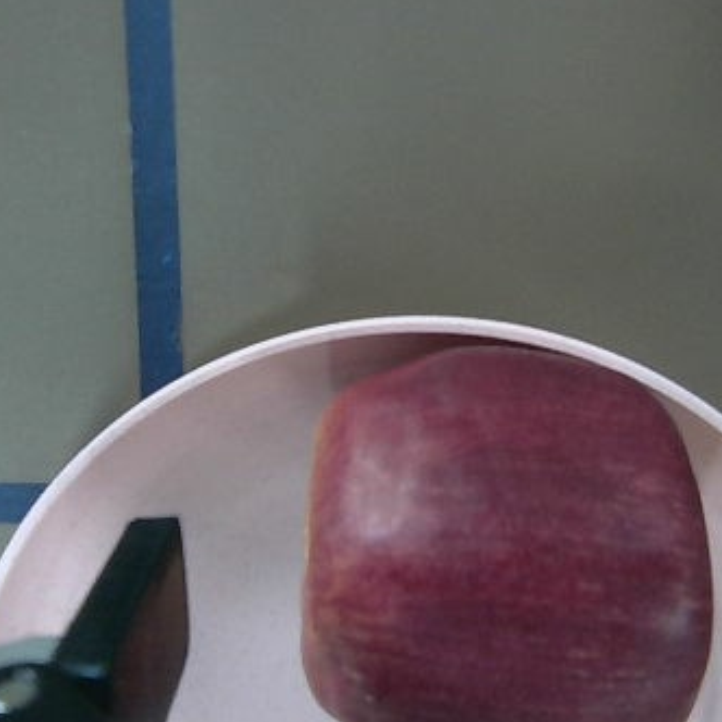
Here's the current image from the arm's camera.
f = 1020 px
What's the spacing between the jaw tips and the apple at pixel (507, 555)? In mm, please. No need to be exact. 6
